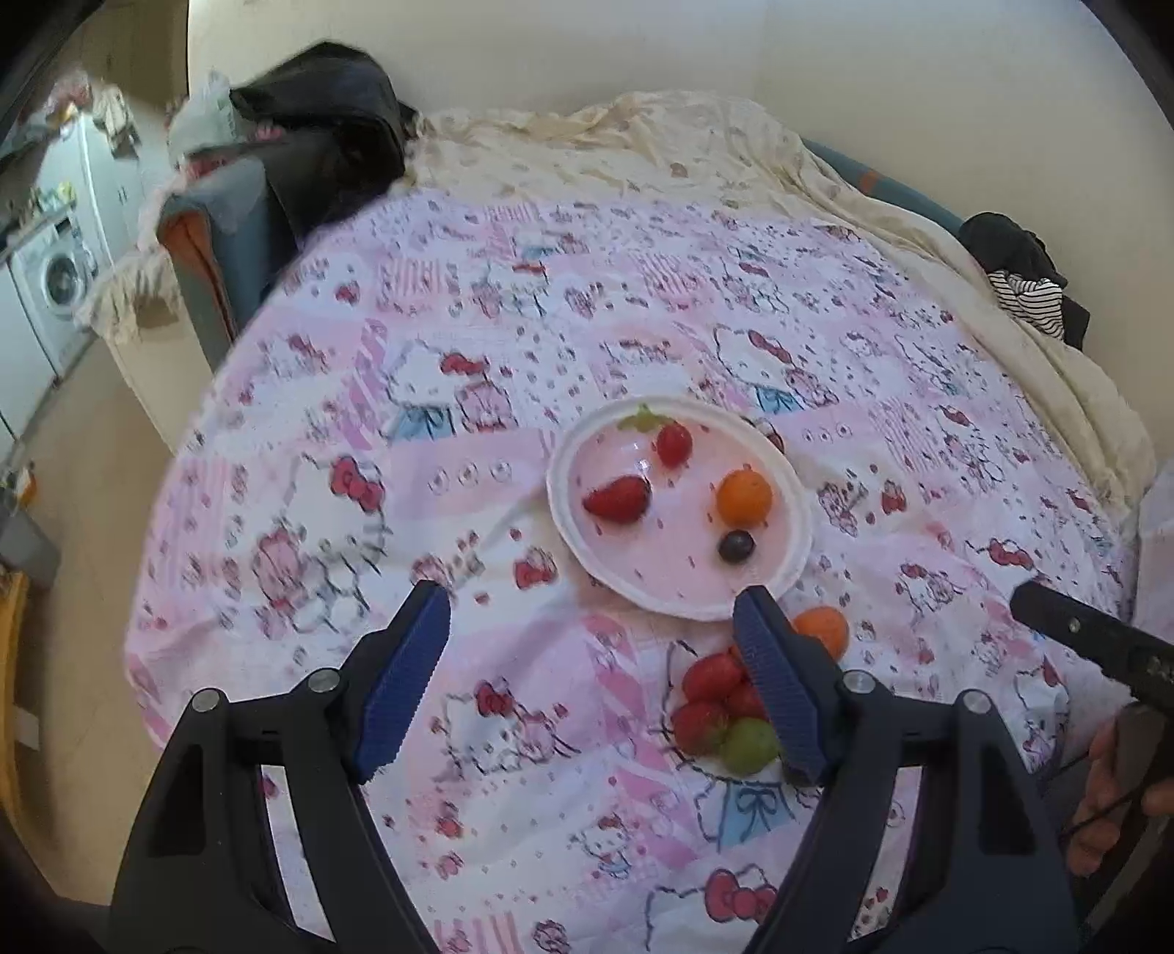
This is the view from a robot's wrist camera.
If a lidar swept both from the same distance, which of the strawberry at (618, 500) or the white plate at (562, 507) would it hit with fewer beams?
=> the strawberry
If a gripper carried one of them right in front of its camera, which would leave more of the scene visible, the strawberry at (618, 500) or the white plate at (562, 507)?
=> the strawberry
